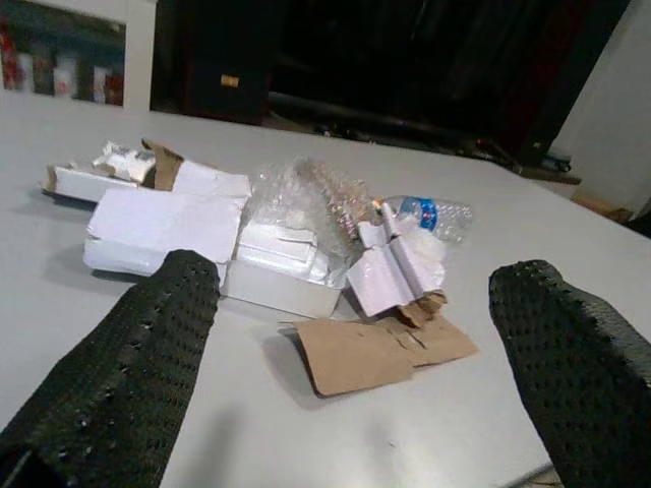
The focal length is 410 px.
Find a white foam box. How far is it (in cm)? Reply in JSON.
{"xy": [251, 284], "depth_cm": 30.1}
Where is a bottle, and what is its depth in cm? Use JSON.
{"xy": [446, 218], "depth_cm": 50.6}
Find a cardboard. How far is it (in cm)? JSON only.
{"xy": [353, 356], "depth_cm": 27.3}
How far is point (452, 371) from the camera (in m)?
0.296
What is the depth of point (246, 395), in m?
0.230
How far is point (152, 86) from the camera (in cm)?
106.5
